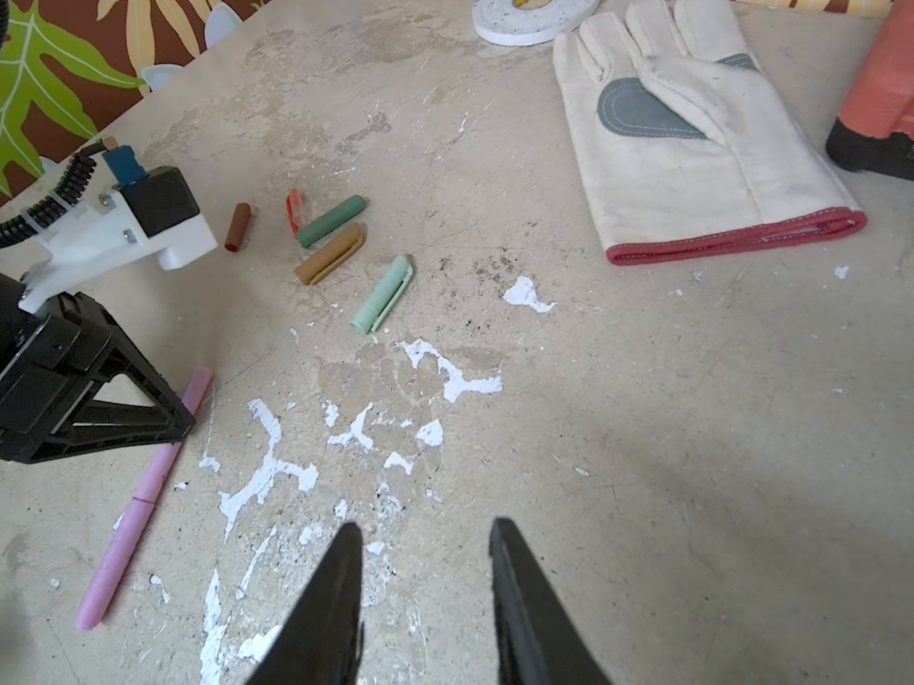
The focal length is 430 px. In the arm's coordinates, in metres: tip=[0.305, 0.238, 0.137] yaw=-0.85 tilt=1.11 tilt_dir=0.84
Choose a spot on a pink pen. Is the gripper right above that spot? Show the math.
Pink pen: at (102, 588)
Where the gripper would land: (485, 594)
Offset right in the image ~ -0.201 m
Offset up in the image ~ 0.003 m
Image right, in the arm's axes = (cos(yaw), sin(yaw)) = (cos(-0.85), sin(-0.85)) = (0.660, -0.751)
Image up, in the arm's axes = (-sin(yaw), cos(yaw)) = (0.751, 0.660)
Move = offset right * image right + offset up * image up = -0.201 * (0.660, -0.751) + 0.003 * (0.751, 0.660) = (-0.130, 0.153) m
Goal = tip + move = (0.305, 0.238) + (-0.130, 0.153) = (0.175, 0.391) m
Distance to move = sqrt((-0.130)**2 + 0.153**2) = 0.201 m
Lined up (within 0.02 m)? 0.201 >= 0.02, so no
